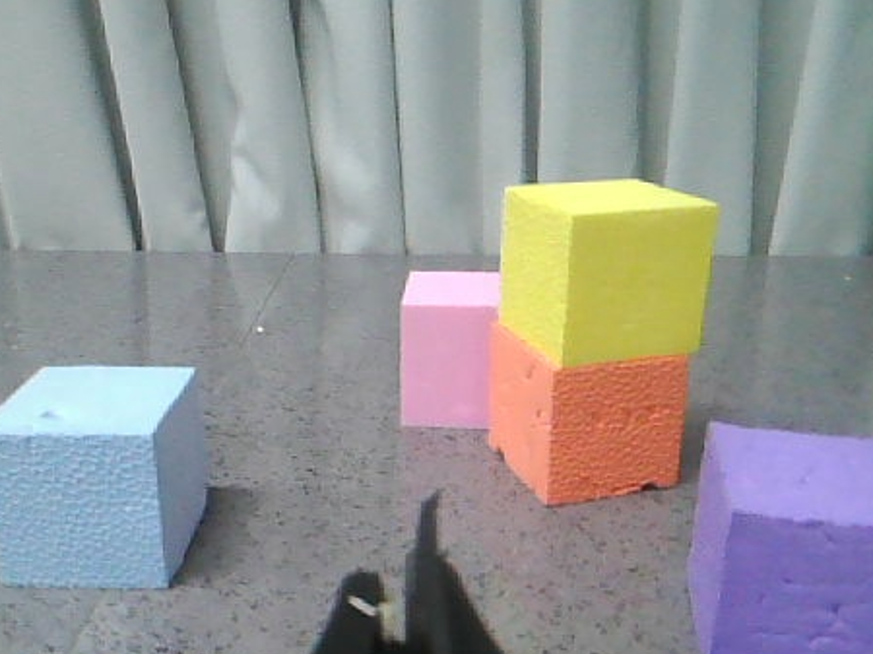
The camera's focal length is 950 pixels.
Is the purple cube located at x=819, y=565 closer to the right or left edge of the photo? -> right
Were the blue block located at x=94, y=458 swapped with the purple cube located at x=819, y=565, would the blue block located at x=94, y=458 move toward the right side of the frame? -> yes
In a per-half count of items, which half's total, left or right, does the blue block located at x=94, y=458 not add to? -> right
